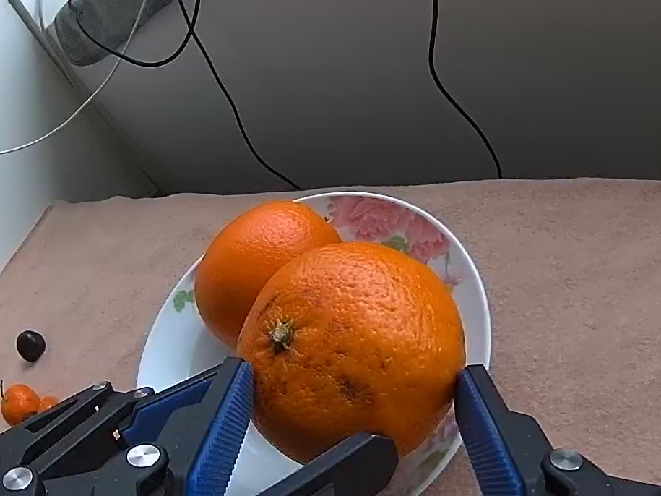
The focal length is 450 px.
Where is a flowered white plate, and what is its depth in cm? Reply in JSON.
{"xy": [180, 348], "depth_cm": 23.0}
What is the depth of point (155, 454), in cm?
7.5
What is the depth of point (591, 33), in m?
0.264
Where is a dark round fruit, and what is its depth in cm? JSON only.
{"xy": [31, 344], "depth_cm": 31.1}
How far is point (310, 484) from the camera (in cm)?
9.0
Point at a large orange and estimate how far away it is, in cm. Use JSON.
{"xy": [352, 338], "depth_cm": 11.1}
